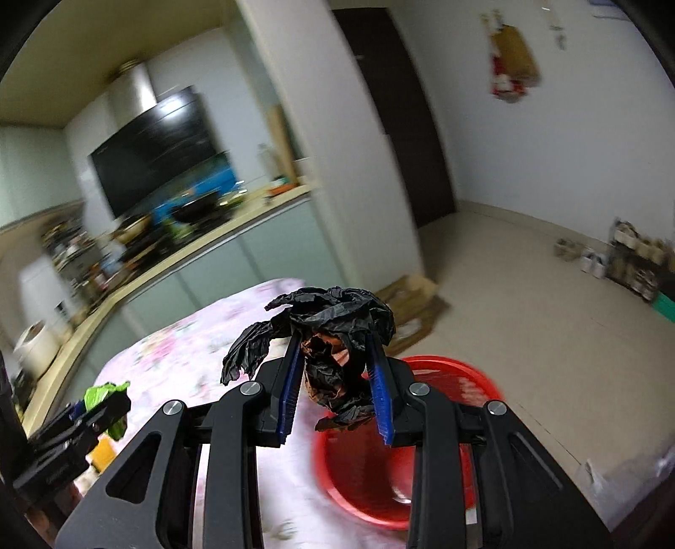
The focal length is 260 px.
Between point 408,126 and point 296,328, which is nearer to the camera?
point 296,328

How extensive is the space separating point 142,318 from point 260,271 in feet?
2.36

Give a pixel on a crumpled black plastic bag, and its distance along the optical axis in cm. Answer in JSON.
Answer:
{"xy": [337, 333], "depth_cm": 11.3}

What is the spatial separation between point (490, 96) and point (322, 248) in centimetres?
155.7

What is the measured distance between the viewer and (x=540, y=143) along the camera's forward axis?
108.1 cm

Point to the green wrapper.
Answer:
(103, 392)

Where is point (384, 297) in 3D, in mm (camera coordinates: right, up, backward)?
(219, -89, -1152)

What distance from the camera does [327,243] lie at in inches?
51.05

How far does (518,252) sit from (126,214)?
257.3cm

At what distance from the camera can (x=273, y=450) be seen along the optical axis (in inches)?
9.09

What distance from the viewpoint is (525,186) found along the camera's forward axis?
1.39 m

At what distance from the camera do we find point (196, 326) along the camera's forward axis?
540 millimetres

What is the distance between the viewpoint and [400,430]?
0.06 meters

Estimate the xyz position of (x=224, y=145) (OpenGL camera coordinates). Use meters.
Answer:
(-0.709, 0.848, -1.407)

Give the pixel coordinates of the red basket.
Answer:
[376,471]

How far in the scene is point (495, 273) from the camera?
1.31m

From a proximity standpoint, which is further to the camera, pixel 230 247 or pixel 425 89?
pixel 425 89

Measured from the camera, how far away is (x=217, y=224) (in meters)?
1.20

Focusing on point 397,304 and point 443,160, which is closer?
point 397,304

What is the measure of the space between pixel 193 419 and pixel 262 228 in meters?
1.17
